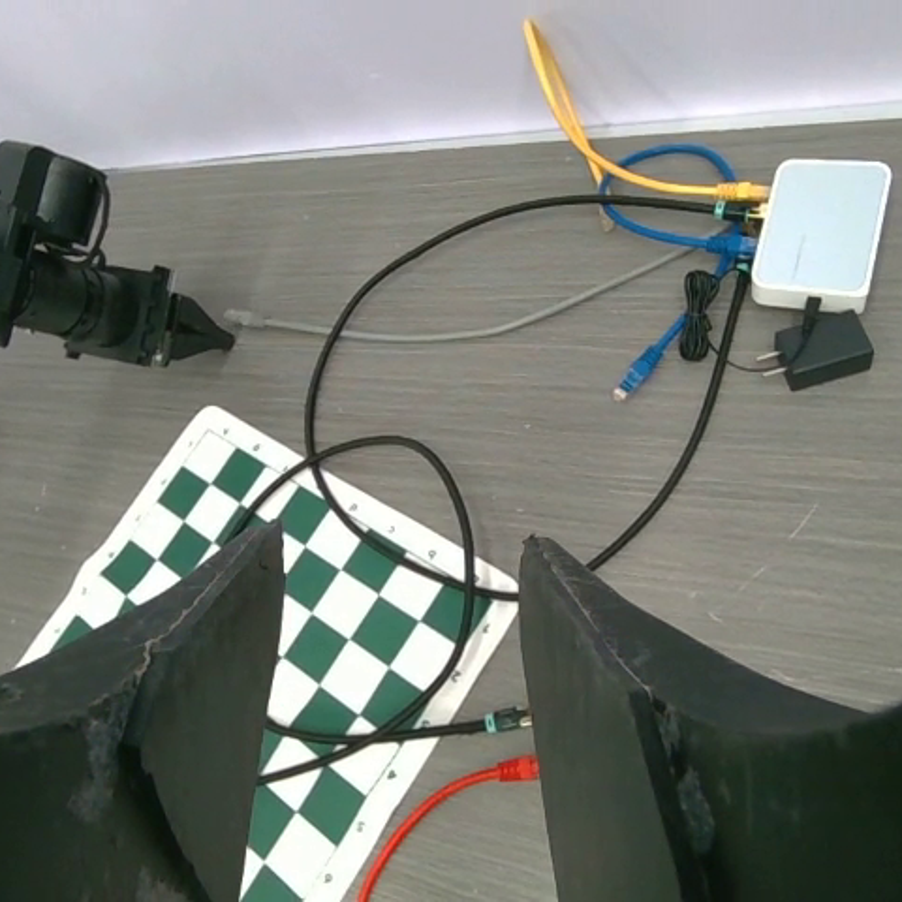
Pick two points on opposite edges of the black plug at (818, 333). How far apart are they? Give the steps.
True size ≈ 5.4 cm
Edge pixels: (808, 300), (833, 381)
Apparent size = √((833 - 808)² + (381 - 300)²) = 85 px
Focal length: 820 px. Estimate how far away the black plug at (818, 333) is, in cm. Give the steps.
Distance = focal length · true size / apparent size = 820 · 5.4 / 85 = 52.1 cm
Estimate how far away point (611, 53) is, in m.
0.63
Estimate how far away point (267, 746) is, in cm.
55.6
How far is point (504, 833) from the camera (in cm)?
48.3
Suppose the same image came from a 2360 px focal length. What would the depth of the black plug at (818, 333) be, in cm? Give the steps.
Distance = focal length · true size / apparent size = 2360 · 5.4 / 85 = 149.9 cm
